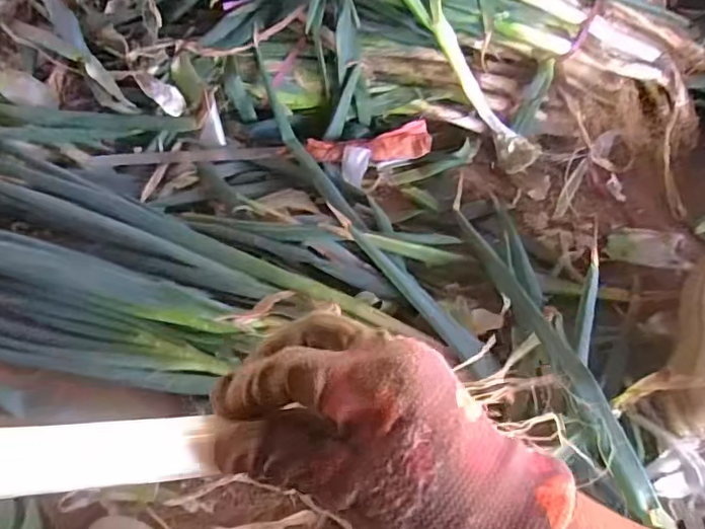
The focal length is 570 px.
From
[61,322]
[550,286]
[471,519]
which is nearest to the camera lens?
[471,519]

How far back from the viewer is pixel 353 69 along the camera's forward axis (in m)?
0.880

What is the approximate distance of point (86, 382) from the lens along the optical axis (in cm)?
77.1

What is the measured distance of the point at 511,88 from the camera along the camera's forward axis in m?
0.893

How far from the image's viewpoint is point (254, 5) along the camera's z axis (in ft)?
3.050

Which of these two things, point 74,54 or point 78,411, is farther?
point 74,54

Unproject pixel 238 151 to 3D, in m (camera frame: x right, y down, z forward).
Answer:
(-0.200, -0.198, 0.994)

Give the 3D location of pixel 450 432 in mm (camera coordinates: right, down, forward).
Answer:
(35, 60, 202)

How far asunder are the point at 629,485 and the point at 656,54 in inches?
24.60

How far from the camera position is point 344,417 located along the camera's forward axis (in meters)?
0.207

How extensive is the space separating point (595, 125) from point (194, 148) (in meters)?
0.663

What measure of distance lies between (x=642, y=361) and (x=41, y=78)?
1.076 m

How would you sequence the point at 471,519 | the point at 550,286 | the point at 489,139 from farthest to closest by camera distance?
the point at 489,139 → the point at 550,286 → the point at 471,519

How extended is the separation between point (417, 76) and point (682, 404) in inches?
23.63

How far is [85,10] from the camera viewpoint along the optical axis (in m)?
1.013

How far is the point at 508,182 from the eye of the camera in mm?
895

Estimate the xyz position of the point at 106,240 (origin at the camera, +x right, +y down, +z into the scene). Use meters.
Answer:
(-0.352, -0.034, 0.813)

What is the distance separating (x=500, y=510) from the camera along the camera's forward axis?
0.199 meters

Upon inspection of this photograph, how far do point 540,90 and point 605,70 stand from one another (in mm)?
94

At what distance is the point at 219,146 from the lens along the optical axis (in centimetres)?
95.8

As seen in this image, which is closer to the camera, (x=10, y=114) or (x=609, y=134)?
(x=609, y=134)

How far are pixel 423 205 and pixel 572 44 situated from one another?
32.2 cm
